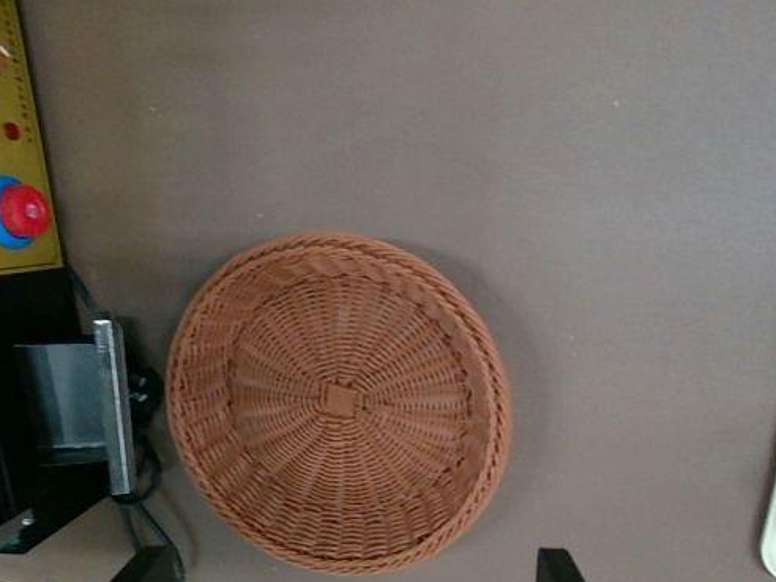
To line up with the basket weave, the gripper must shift left.
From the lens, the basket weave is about 533 millimetres away.
